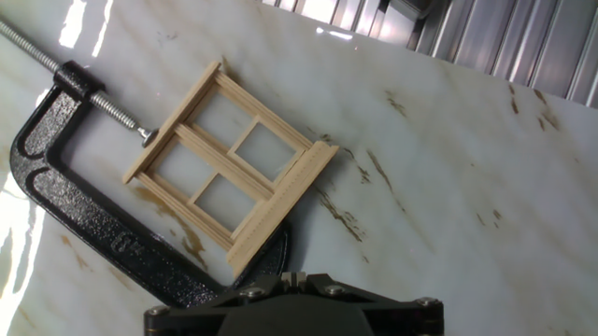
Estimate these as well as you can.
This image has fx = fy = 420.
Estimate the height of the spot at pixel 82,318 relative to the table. ~0.000 m
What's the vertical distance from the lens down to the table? ~0.424 m
